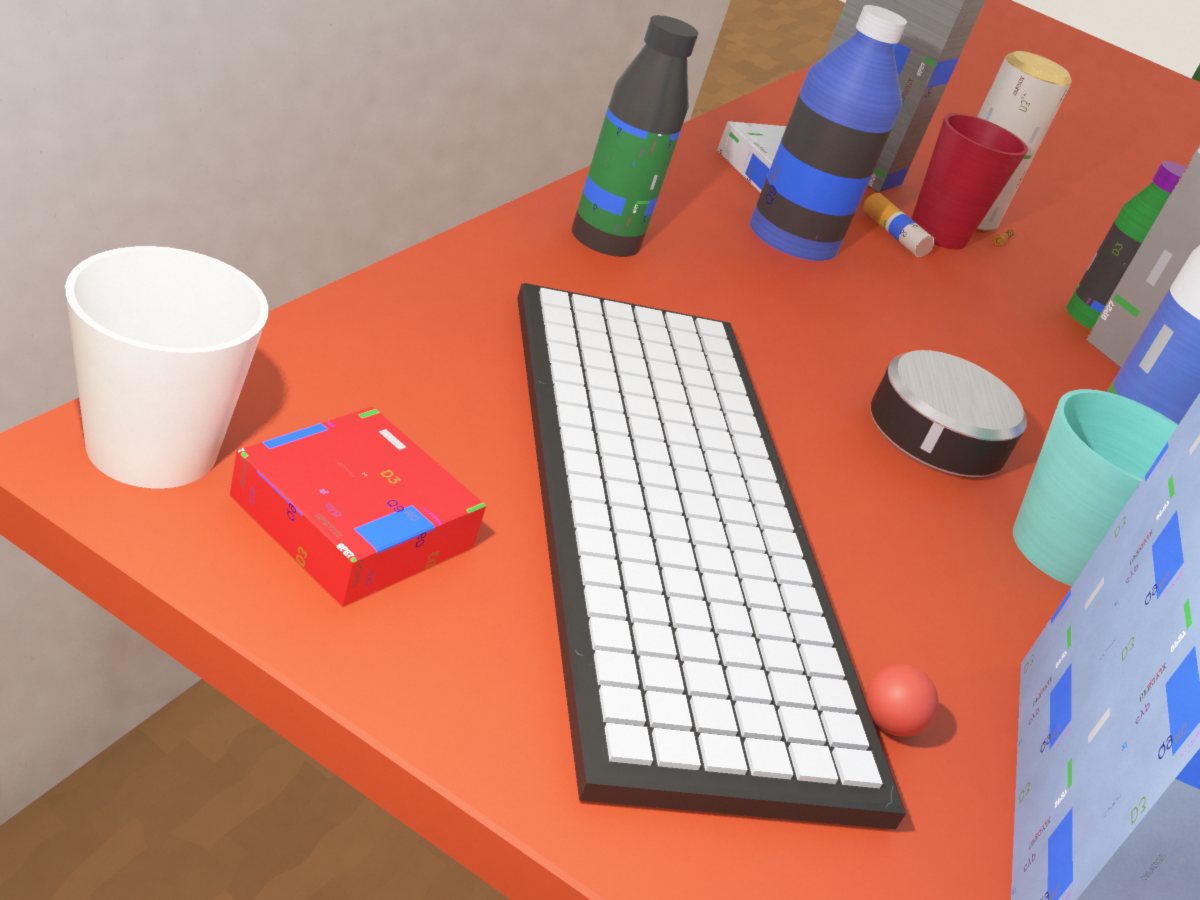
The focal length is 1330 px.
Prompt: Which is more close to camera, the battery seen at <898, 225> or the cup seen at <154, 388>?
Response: the cup

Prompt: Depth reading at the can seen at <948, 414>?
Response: 73.6 centimetres

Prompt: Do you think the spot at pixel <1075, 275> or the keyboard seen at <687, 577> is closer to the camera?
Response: the keyboard seen at <687, 577>

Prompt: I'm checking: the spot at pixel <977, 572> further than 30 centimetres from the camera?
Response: yes

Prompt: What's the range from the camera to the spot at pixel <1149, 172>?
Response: 133.8 centimetres

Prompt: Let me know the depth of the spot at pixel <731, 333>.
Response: 78.5 centimetres

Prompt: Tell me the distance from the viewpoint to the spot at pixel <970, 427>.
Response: 73.3 centimetres

